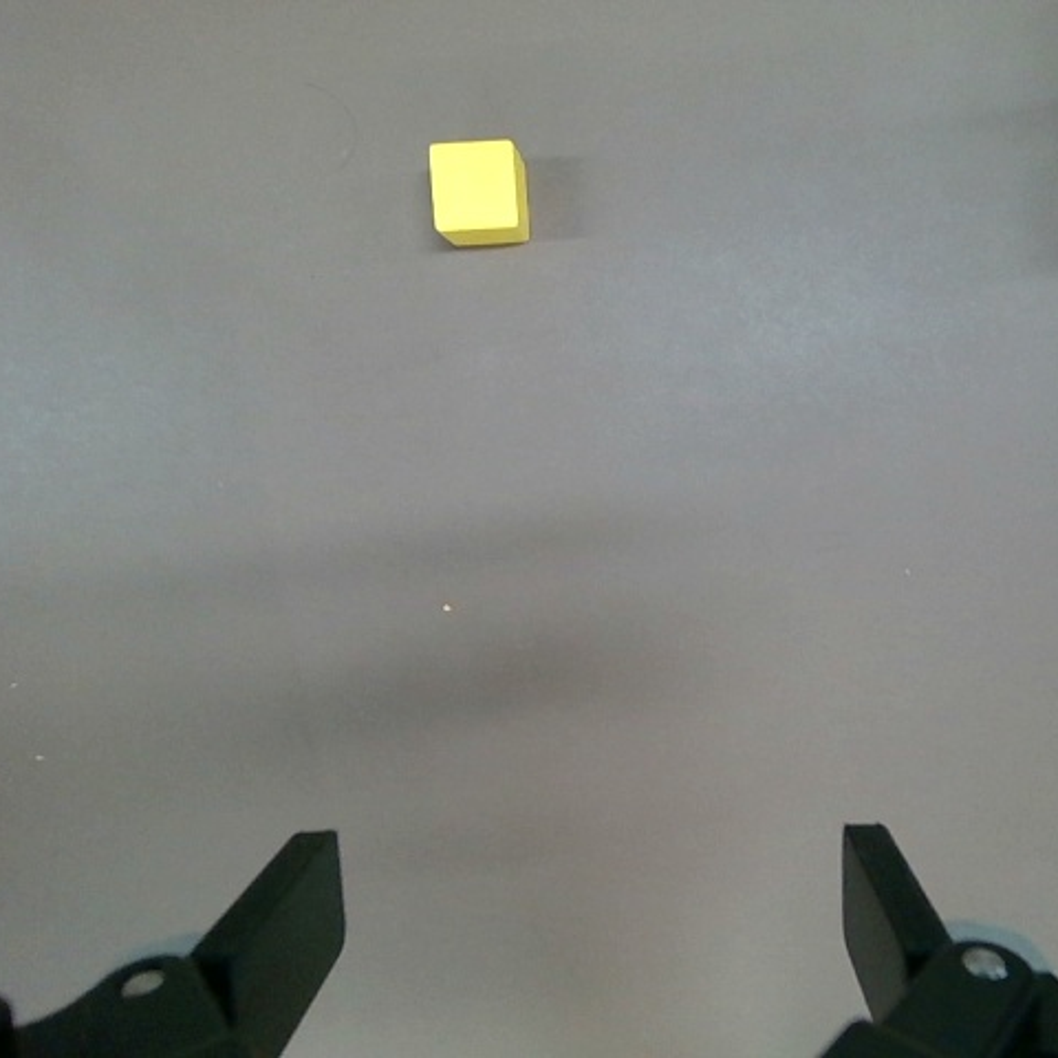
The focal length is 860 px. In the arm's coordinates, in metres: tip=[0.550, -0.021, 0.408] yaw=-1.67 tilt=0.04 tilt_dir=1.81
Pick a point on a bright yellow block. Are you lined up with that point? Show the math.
Bright yellow block: at (479, 177)
Where the gripper would land: (649, 543)
Gap right in the image ≈ -0.092 m
Gap up in the image ≈ 0.219 m
Image right, in the arm's axes = (cos(yaw), sin(yaw)) = (cos(-1.67), sin(-1.67)) = (-0.099, -0.995)
Image up, in the arm's axes = (-sin(yaw), cos(yaw)) = (0.995, -0.099)
Move = gap right × image right + gap up × image up = -0.092 × (-0.099, -0.995) + 0.219 × (0.995, -0.099) = (0.227, 0.070) m
Target = tip + move = (0.550, -0.021) + (0.227, 0.070) = (0.777, 0.049) m
Length of the move = √(0.227² + 0.070²) = 0.238 m
Lined up (within 0.02 m)? 0.238 ≥ 0.02, so no
